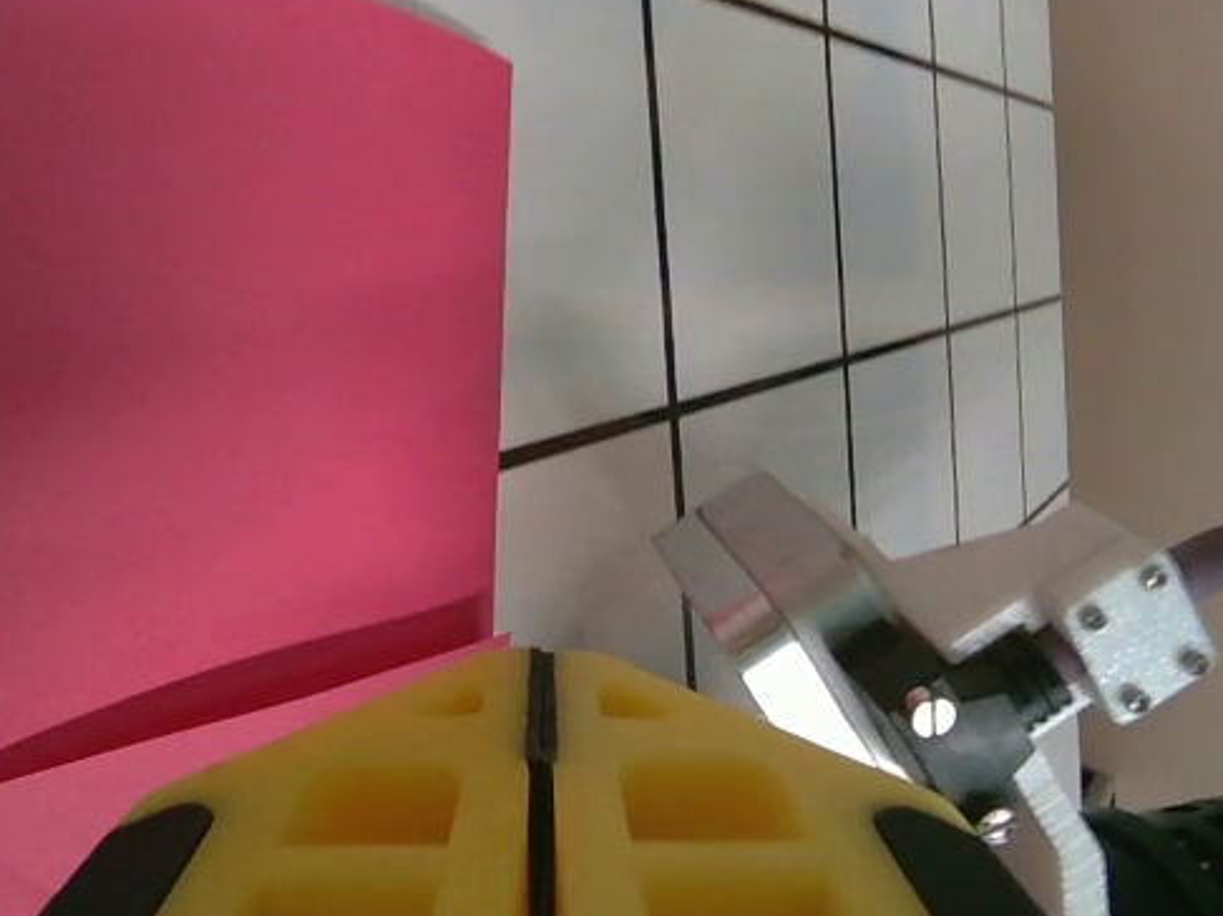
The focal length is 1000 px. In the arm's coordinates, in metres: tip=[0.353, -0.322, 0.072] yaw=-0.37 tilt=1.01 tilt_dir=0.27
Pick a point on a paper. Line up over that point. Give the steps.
Paper: at (205, 356)
Going straight down, the gripper lands at: (172, 609)
Error right in the picture ~ 0.003 m
Error up in the picture ~ 0.033 m
Picture right, in the arm's axes = (cos(yaw), sin(yaw)) = (cos(-0.37), sin(-0.37)) = (0.932, -0.362)
Picture up, in the arm's axes = (-sin(yaw), cos(yaw)) = (0.362, 0.932)
Move = error right * picture right + error up * picture up = 0.003 * (0.932, -0.362) + 0.033 * (0.362, 0.932) = (0.015, 0.030) m
New position = tip + move = (0.353, -0.322) + (0.015, 0.030) = (0.368, -0.292) m
Length of the move = sqrt(0.015**2 + 0.030**2) = 0.034 m
Lined up to begin with (within 0.02 m)? 0.034 >= 0.02, so no
